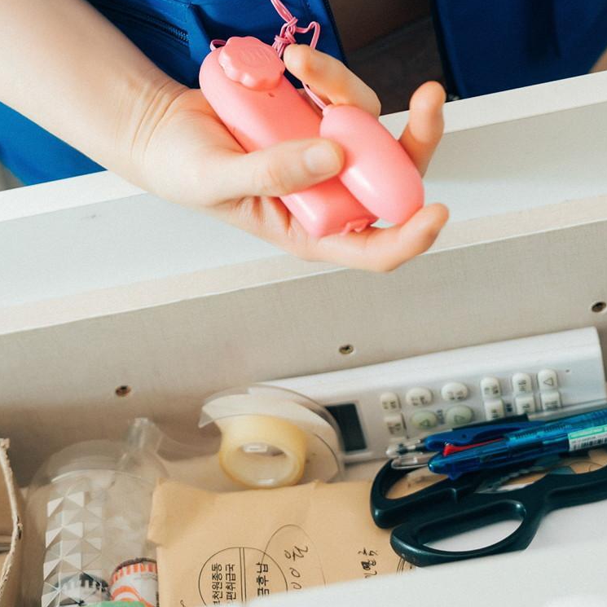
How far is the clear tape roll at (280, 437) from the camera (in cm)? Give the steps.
Endpoints: (201, 426), (334, 426)
Physical span ≈ 6.6 cm
Span in the image = 334 - 201 = 133 px
Focal length ≈ 1190 px
Depth = focal length · physical span / span in the image = 1190 · 6.6 / 133 = 59.1 cm
